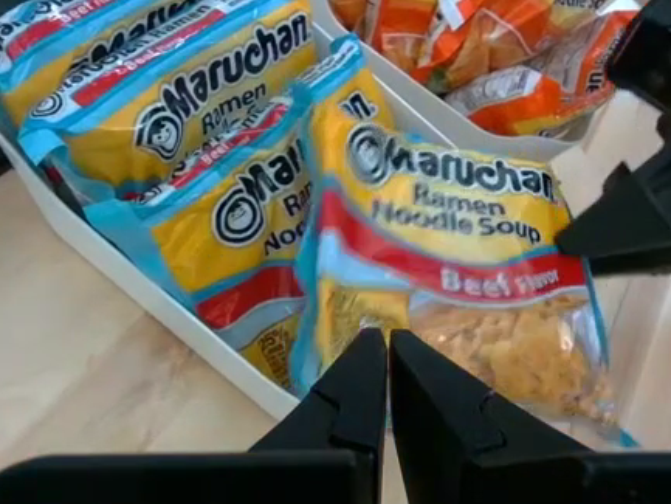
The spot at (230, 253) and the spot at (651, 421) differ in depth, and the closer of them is the spot at (230, 253).
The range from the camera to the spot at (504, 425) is 6 centimeters.
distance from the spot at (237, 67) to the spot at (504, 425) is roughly 17 centimeters
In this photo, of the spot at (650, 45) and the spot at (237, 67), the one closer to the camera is the spot at (237, 67).
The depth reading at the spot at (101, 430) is 21 centimeters.
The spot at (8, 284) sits 22 centimeters from the camera.
